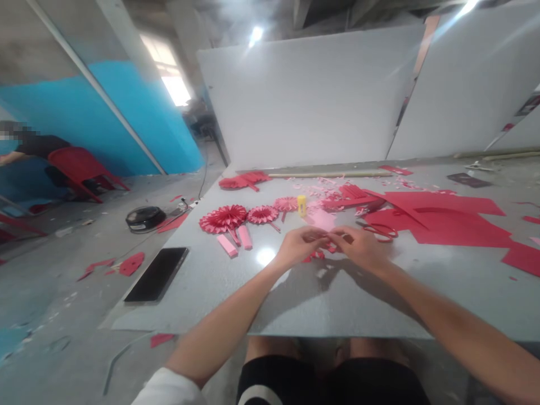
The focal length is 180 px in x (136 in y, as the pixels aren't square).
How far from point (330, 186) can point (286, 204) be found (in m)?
0.241

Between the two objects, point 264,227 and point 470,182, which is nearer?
point 264,227

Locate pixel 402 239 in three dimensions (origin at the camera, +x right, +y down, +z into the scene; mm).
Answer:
(347, 129, 448)

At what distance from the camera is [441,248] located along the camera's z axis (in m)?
0.409

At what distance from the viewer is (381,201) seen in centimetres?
58.5

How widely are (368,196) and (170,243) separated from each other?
678 millimetres

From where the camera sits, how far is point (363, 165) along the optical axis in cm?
89.4

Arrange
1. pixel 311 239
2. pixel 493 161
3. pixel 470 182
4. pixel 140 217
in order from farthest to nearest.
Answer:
pixel 140 217 → pixel 493 161 → pixel 470 182 → pixel 311 239

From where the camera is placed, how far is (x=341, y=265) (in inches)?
16.01

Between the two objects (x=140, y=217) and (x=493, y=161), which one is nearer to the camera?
(x=493, y=161)

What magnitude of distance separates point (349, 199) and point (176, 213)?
82.83 inches

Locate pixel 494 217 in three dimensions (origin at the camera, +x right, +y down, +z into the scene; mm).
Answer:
(637, 58, 471)

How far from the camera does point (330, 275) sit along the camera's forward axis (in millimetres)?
385

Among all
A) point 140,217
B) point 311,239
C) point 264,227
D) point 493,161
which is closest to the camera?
point 311,239

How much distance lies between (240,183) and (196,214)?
0.905 ft

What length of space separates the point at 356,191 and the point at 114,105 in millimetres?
3601

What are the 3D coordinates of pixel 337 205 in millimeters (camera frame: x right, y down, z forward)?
(231, 14, 598)

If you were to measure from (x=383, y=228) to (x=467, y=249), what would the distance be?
178 millimetres

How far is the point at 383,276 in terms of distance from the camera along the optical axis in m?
0.308

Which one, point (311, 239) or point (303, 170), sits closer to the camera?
point (311, 239)

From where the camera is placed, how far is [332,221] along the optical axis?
54.3 centimetres

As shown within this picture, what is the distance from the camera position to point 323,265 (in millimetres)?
414

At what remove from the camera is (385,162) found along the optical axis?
89.7cm
